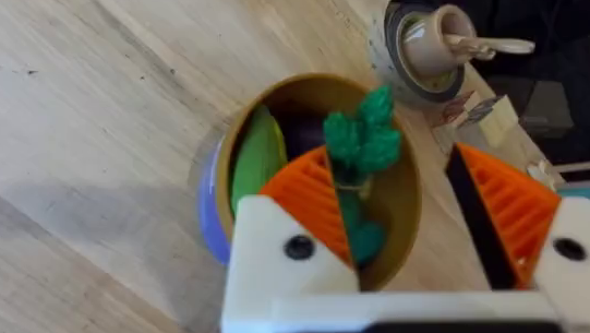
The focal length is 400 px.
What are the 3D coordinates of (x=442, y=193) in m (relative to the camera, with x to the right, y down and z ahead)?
(0.161, 0.030, 0.434)

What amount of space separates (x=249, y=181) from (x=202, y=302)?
0.116 meters

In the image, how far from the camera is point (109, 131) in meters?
0.285

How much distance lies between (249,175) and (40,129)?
0.496 feet

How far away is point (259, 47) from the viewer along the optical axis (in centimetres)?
36.5

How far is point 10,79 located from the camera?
0.863 feet

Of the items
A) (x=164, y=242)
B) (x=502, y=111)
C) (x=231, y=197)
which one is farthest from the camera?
(x=502, y=111)

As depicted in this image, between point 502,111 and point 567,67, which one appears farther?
point 567,67

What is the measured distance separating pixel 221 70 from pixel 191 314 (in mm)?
197

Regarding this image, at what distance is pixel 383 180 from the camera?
301mm

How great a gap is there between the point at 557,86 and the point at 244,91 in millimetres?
2496

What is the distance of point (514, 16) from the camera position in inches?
68.60

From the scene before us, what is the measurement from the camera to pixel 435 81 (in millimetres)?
440

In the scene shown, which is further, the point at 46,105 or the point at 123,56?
the point at 123,56

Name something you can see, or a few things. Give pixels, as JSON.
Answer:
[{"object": "dark-green vegetable", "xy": [362, 147]}, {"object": "tan bucket", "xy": [237, 134]}]

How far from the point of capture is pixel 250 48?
1.182ft

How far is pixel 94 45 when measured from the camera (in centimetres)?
29.5

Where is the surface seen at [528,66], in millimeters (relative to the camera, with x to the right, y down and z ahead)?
(1295, -557, 2184)
